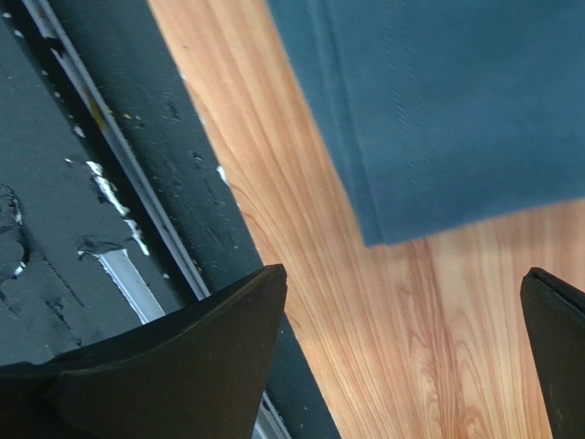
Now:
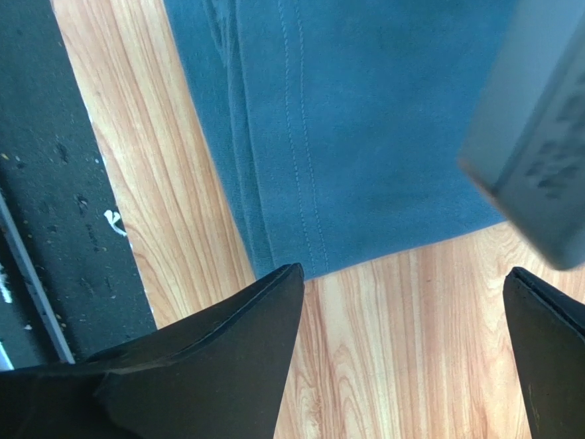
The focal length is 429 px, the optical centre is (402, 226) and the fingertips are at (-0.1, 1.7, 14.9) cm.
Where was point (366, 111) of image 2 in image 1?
[492, 25]
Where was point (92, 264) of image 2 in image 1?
[214, 216]
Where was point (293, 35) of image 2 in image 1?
out of view
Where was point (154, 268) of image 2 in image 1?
[262, 227]
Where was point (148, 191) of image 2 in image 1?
[246, 150]
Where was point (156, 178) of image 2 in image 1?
[253, 136]
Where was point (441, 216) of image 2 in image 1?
out of view
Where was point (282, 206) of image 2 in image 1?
[385, 154]
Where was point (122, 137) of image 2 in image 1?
[215, 94]
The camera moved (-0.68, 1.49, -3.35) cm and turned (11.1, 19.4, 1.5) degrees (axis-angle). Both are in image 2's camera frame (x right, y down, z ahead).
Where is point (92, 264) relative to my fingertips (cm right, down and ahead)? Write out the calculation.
In image 1: (214, 216)
Lens distortion: small
Without the rotation = (214, 216) rotated by (-11.1, -19.4, -1.5) degrees = (-4, 318)
Parallax in x = -4 − 92 = -96 px
Pixels from centre = -4 − 402 = -406 px
Depth = (focal length × move right − pixels from centre × move ahead) / parallax = (429 × (-0.68) − (-406) × (-3.35)) / (-96) = (-291.72 − 1360.1) / (-96) = -1651.82 / (-96) = 17.2 cm
Right of the camera ≈ -12.6 cm
Down from the camera ≈ 1.5 cm
From the fingertips = (right, down, depth) − fingertips = (-12.6, 1.5, 17.2) − (-0.1, 1.7, 14.9) = (-12.5, -0.2, 2.3) cm
Between the fingers? no
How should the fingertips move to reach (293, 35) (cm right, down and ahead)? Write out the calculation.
In image 1: out of view, so can't triangulate
Depth by eye ≈ 15.8 cm
Right of the camera = (x − centre x) × depth / focal length = (293 − 402) × 15.8 / 429 = -4.0 cm
Down from the camera = (y − centre y) × depth / focal length = (35 − 226) × 15.8 / 429 = -7.0 cm
From the fingertips = (right, down, depth) − fingertips = (-4.0, -7.0, 15.8) − (-0.1, 1.7, 14.9) = (-3.9, -8.7, 0.9) cm
Between the fingers? no
